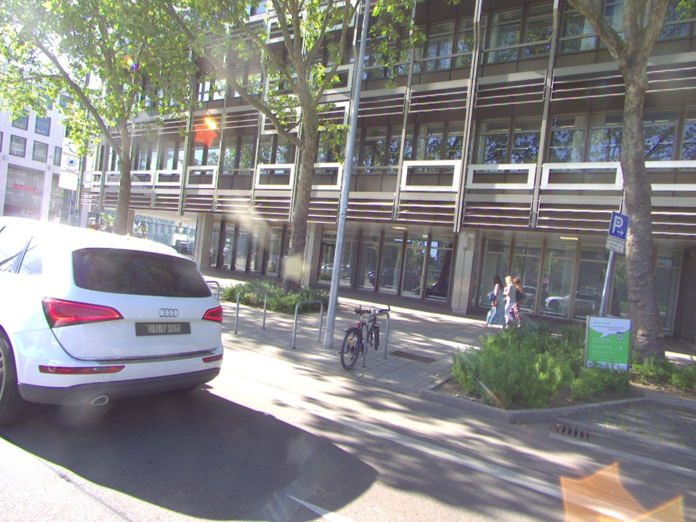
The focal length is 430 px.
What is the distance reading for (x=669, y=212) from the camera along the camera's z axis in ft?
43.5

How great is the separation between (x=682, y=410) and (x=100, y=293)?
8291mm

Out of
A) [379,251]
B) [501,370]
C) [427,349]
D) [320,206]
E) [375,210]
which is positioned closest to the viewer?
[501,370]

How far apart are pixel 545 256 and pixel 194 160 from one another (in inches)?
803

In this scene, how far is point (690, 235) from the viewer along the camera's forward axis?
12117mm

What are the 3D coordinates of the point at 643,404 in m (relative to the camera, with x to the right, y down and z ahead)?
(4.76, 2.22, 6.89)

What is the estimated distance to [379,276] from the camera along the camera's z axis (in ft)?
71.0

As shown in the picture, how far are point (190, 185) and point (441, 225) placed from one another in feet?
48.4

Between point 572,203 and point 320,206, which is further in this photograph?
point 320,206

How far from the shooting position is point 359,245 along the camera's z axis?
2218cm

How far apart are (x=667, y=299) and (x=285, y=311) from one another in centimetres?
1403

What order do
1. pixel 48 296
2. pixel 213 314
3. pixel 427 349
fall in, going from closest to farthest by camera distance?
pixel 48 296 < pixel 213 314 < pixel 427 349

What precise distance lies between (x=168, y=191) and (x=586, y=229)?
20277 millimetres

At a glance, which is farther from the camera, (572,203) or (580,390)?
(572,203)

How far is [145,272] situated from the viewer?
4000 millimetres

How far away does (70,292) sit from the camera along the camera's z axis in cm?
320

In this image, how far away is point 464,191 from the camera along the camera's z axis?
50.4ft

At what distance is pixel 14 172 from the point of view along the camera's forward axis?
59027mm

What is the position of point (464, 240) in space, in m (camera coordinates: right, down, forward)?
(4.41, -0.75, 16.28)

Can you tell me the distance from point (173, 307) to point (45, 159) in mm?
69783

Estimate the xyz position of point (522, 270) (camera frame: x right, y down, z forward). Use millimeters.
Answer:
(8788, 460, 21651)

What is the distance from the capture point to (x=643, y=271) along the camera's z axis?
8.86 m

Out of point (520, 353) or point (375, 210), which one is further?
point (375, 210)
